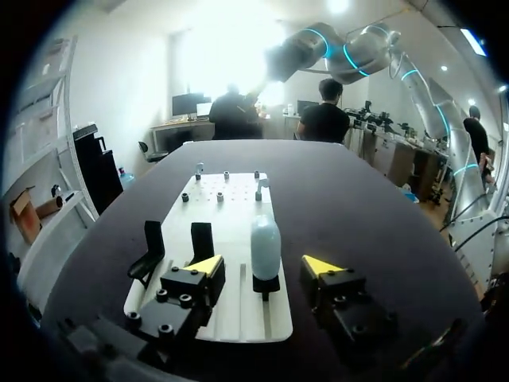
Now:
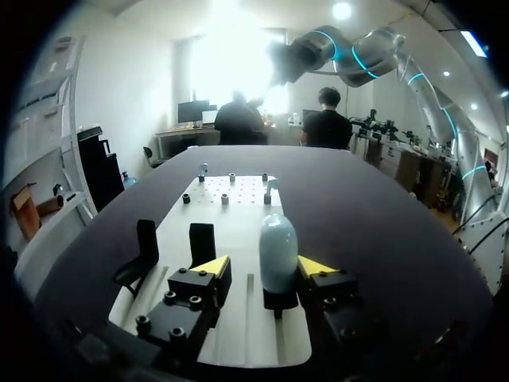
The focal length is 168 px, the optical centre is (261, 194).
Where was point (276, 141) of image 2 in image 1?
[271, 132]
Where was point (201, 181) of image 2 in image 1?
[198, 179]
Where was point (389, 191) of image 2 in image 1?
[377, 186]
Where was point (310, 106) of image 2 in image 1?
[305, 97]
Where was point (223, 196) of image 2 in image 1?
[219, 194]
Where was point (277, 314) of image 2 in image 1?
[265, 297]
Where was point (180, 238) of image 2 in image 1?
[182, 235]
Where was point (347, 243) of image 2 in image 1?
[329, 237]
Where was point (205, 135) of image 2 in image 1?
[200, 127]
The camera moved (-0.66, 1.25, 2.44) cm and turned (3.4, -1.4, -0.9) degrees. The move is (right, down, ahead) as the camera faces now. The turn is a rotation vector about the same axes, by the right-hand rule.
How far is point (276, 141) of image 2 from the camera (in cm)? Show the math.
Match in image 1: (271, 132)
Lens distortion: small
With the camera's turn undone = (271, 132) rotated by (-3.4, 1.4, 0.9) degrees = (276, 143)
Disparity in y = 143 − 141 = 2 px, too small to triangulate
Depth by eye ≈ 247.5 cm
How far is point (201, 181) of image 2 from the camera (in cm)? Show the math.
Match in image 1: (198, 179)
Lens distortion: small
With the camera's turn undone = (198, 179) rotated by (-3.4, 1.4, 0.9) degrees = (203, 188)
Disparity in y = 188 − 181 = 7 px, too small to triangulate
Depth by eye ≈ 30.4 cm
